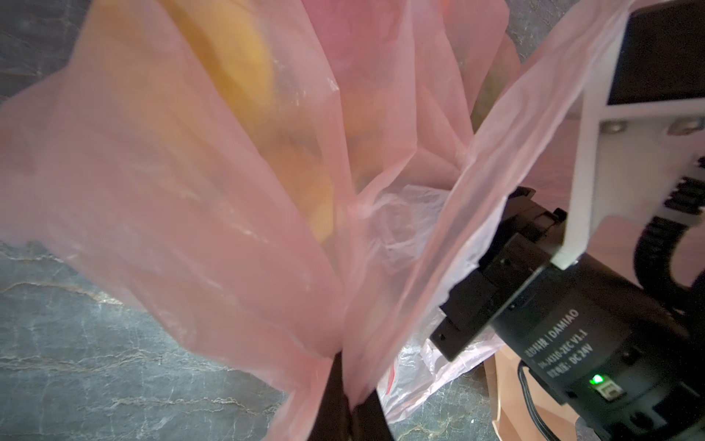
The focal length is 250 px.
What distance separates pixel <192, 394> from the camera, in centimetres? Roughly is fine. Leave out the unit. 18
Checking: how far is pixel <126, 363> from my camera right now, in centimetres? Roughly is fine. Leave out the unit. 16
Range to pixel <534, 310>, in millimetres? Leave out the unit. 108
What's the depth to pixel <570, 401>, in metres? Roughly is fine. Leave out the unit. 0.11
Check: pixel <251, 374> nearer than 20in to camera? yep
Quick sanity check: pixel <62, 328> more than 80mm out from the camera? yep
